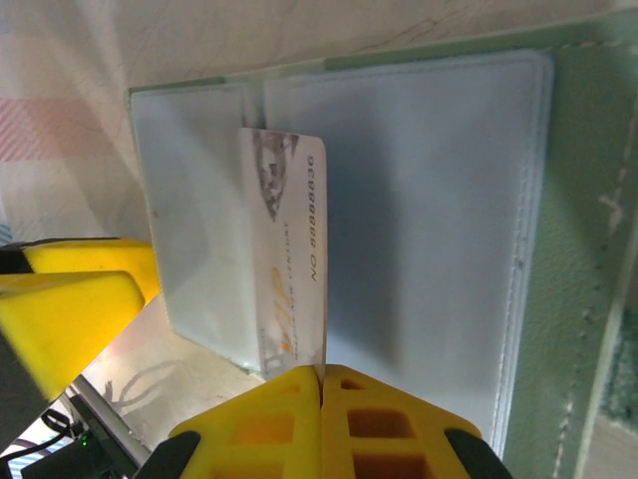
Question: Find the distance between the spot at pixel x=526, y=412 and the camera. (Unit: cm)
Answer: 6.9 centimeters

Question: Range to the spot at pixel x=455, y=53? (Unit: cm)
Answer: 6.8 centimeters

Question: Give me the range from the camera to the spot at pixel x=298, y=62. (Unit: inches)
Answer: 3.8 inches

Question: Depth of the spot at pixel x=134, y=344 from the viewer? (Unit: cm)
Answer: 24.4 centimeters

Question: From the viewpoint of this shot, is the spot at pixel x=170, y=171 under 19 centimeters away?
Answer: yes

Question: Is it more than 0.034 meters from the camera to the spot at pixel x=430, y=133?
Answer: yes

